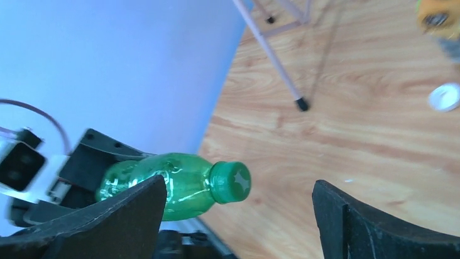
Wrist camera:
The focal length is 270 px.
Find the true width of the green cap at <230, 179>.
roughly 2.9cm

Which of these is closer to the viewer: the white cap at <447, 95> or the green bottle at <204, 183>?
the green bottle

